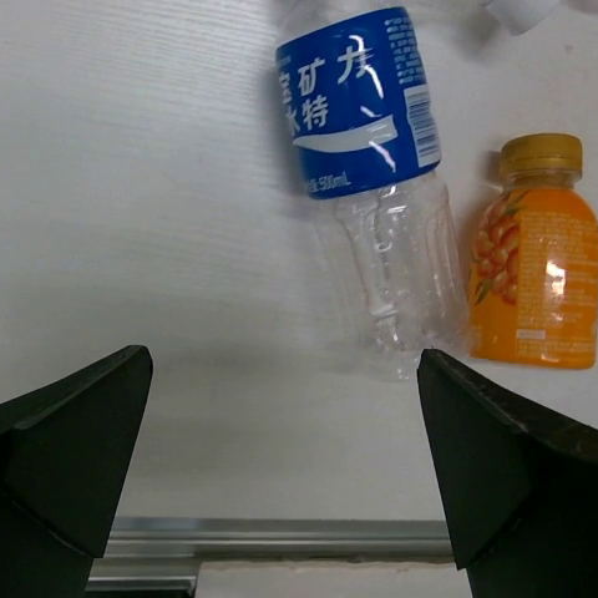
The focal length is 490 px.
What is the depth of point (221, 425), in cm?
28.4
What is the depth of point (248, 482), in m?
0.298
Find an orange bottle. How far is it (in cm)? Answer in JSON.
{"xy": [537, 246], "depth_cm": 23.0}
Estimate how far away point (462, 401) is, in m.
0.108
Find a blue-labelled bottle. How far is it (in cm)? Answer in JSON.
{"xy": [349, 62], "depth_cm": 19.0}
